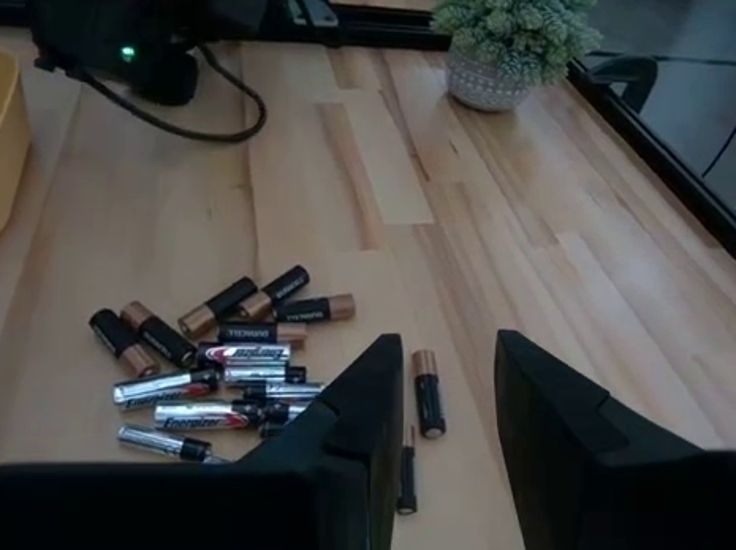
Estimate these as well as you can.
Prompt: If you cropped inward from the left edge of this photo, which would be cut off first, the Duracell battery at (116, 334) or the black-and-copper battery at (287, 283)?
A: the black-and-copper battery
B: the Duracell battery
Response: B

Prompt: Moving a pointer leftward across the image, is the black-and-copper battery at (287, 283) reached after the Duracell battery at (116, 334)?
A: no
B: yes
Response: A

